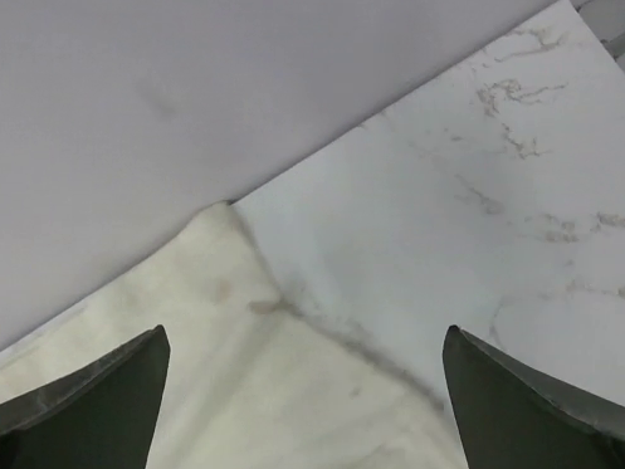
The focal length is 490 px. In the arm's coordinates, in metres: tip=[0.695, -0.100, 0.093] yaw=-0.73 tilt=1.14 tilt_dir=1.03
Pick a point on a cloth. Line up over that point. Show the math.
Cloth: pixel (301, 462)
Spot straight below the gripper: (369, 359)
Offset right in the image ≈ -0.033 m
Offset up in the image ≈ -0.044 m
Image right, in the arm's axes = (cos(yaw), sin(yaw)) = (cos(-0.73), sin(-0.73)) = (0.745, -0.667)
Image up, in the arm's axes = (-sin(yaw), cos(yaw)) = (0.667, 0.745)
Move = offset right × image right + offset up × image up = -0.033 × (0.745, -0.667) + (-0.044) × (0.667, 0.745) = (-0.054, -0.011) m
Target = tip + move = (0.695, -0.100) + (-0.054, -0.011) = (0.641, -0.111) m
Distance to move = √((-0.054)² + (-0.011)²) = 0.055 m
Lined up already (within 0.02 m)? 0.055 ≥ 0.02, so no
